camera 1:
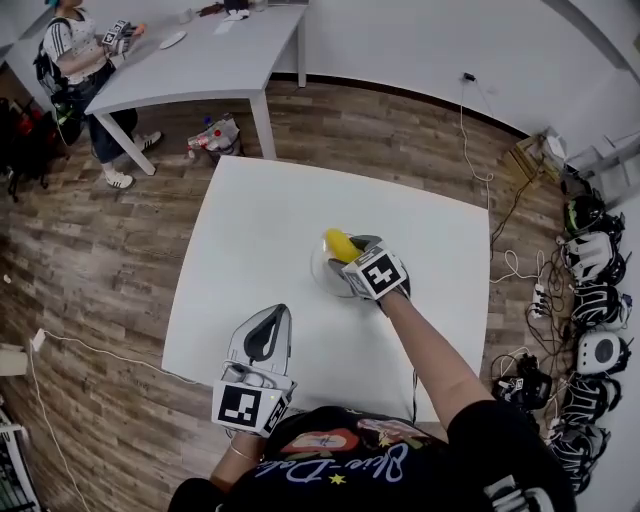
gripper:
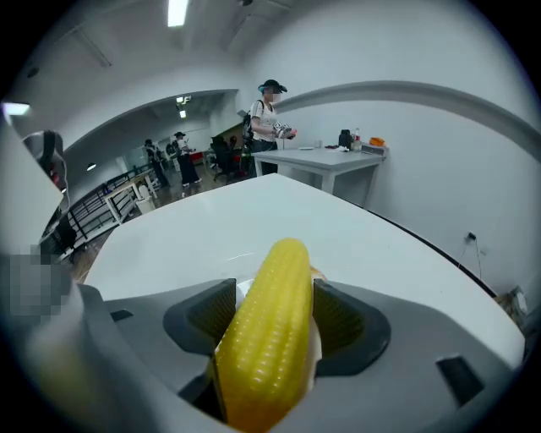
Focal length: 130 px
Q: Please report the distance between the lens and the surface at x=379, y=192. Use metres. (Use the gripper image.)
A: 1.17 meters
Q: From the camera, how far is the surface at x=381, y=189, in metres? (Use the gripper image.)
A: 1.14 meters
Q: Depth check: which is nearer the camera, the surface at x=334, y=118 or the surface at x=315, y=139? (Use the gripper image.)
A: the surface at x=334, y=118
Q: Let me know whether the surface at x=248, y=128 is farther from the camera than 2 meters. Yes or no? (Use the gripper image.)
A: no
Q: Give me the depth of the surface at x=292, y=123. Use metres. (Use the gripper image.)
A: 1.84 meters
